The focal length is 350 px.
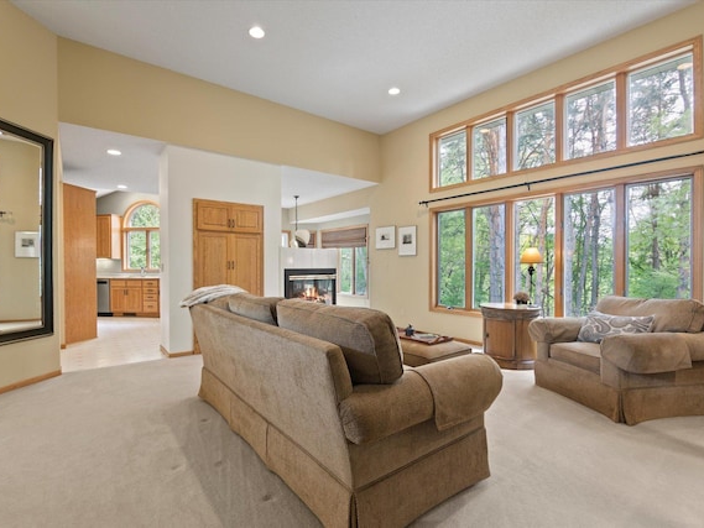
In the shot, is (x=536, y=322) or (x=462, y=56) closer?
(x=536, y=322)

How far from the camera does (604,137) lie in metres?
3.94

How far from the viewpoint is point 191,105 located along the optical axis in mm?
4315

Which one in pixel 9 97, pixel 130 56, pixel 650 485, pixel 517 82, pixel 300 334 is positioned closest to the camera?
pixel 300 334

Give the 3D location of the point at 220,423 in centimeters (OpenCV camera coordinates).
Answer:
(-94, 114, 245)

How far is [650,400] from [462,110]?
4182 mm

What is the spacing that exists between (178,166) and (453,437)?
14.0ft

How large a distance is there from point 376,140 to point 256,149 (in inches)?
98.1

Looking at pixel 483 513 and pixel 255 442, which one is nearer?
pixel 483 513

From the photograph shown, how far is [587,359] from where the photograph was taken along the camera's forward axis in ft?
9.19

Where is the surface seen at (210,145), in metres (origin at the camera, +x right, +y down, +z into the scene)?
(-1.84, -1.54, 4.46)

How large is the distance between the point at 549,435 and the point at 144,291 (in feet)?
26.7

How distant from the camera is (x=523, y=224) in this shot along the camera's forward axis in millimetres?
4693

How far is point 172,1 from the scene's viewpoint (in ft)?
9.97

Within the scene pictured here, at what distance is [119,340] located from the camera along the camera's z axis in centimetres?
522

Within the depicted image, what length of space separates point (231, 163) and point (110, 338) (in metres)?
3.43

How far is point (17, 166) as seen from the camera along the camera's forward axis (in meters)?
3.25

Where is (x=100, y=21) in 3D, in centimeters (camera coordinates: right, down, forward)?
(-243, -234, 327)

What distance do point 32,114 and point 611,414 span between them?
5628 millimetres

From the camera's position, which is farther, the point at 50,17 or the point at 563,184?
the point at 563,184

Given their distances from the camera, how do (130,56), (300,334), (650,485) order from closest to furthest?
(300,334) → (650,485) → (130,56)

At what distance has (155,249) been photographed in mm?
8464

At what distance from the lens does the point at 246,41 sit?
3622 millimetres
